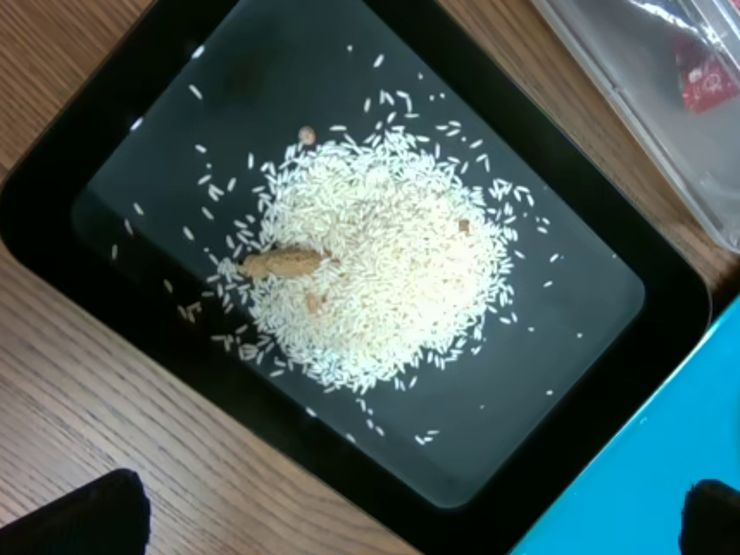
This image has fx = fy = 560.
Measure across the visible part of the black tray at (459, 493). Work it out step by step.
Real span ~ 26.8 cm
Edges: (123, 42), (601, 447)
Apparent span = sqrt((601 - 123)**2 + (447 - 42)**2) = 627 px
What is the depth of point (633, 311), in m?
0.300
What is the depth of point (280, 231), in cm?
26.3
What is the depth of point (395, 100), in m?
0.261
